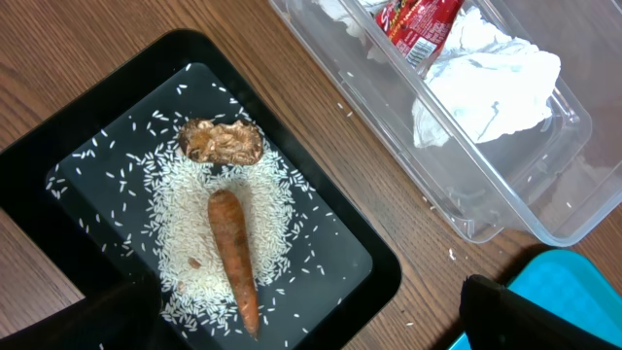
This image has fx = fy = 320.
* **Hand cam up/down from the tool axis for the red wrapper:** up
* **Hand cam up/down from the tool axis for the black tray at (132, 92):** up
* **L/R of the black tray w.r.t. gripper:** left
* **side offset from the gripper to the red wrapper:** right 0.093 meters
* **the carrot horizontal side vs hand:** left
